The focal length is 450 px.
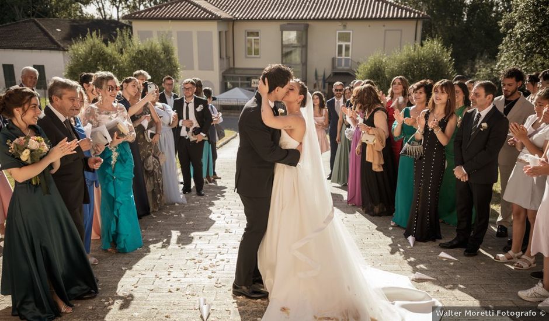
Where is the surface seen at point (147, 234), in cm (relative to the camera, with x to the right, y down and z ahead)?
(-191, 111, 676)

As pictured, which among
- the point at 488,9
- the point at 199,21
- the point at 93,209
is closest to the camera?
the point at 93,209

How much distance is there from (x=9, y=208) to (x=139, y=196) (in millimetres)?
3331

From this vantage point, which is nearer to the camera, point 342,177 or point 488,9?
point 342,177

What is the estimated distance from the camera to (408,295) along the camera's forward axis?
452 cm

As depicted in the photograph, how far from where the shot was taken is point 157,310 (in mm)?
4453

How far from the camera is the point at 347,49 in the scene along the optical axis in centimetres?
3519

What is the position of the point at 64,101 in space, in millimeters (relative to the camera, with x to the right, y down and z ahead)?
(-2178, -615, 4676)

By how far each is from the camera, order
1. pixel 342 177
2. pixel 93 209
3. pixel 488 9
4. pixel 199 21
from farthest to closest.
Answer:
pixel 488 9, pixel 199 21, pixel 342 177, pixel 93 209

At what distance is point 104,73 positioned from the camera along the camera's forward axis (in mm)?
5922

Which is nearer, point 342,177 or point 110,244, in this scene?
point 110,244

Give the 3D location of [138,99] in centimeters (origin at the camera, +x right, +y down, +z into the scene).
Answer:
(-219, -98, 725)

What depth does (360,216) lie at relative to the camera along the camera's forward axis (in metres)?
7.76

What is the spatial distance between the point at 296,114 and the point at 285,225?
43.3 inches

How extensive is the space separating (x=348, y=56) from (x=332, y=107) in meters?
25.6

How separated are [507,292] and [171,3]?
36392 millimetres

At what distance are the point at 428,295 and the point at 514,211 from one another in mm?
1877

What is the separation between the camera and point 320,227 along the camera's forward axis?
4.36m

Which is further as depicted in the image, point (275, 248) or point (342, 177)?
point (342, 177)

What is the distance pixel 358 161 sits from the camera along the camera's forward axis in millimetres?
8211

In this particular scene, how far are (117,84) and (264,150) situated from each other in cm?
272

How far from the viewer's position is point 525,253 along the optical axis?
219 inches

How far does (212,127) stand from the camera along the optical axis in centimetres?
1054
